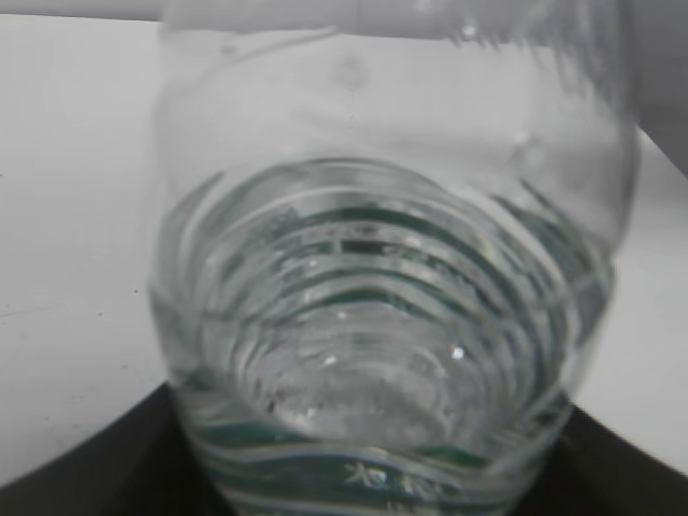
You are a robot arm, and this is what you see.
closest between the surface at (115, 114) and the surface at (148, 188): surface at (148, 188)
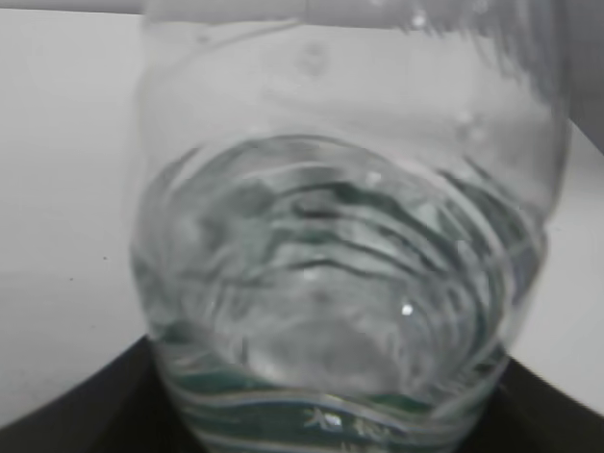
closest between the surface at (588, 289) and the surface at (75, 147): surface at (588, 289)
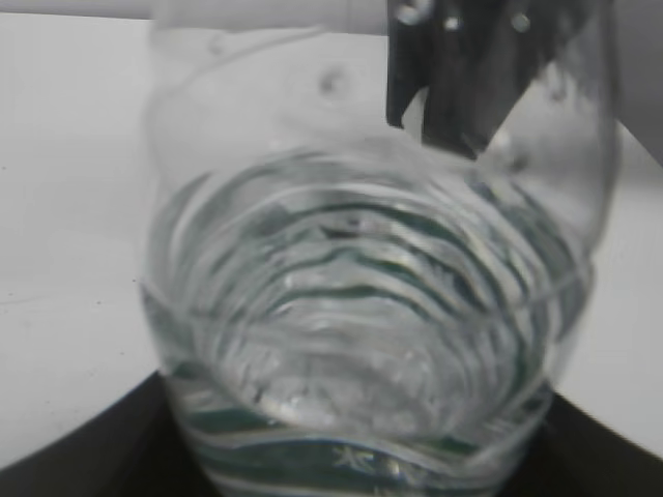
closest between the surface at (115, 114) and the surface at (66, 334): surface at (66, 334)
